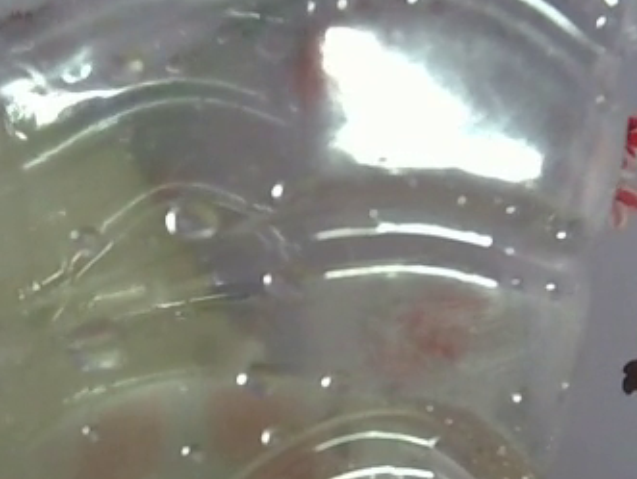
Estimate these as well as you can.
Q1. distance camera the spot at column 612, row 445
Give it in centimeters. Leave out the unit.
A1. 62.1

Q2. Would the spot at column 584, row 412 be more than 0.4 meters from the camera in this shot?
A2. yes

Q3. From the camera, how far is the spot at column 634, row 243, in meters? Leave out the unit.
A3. 0.624

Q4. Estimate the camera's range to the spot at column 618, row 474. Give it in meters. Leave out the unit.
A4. 0.617

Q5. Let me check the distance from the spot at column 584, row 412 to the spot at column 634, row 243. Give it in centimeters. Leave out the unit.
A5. 14.2

